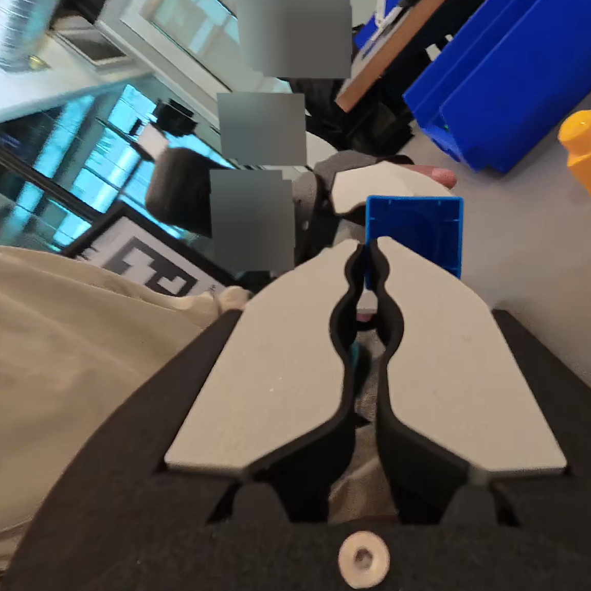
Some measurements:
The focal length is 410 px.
What distance separates point [586, 42] from the camera?
about 32 centimeters
Please tell me whether point [542, 70] or point [78, 34] is farther from the camera.
point [78, 34]
Estimate how far from the lens point [340, 369] is.
about 8 centimeters
How far off is point [287, 411] from whoever took this picture?
about 7 centimeters
